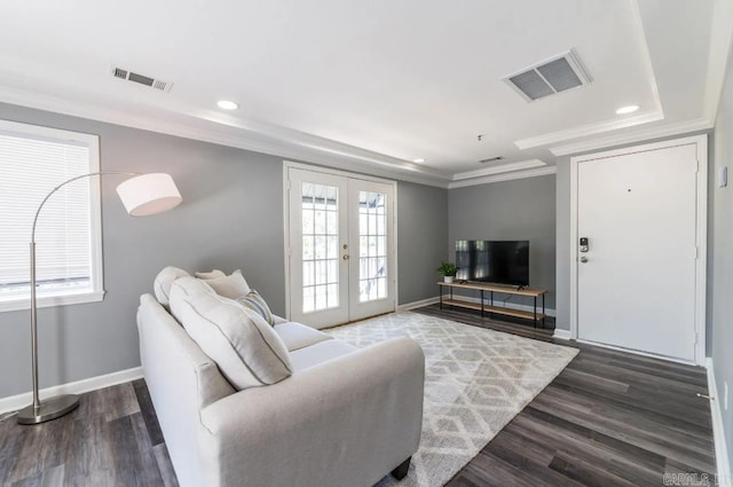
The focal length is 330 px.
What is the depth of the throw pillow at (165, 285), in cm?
231.5
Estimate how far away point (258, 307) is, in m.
2.584
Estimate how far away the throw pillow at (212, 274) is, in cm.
293.0
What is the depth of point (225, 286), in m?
2.777
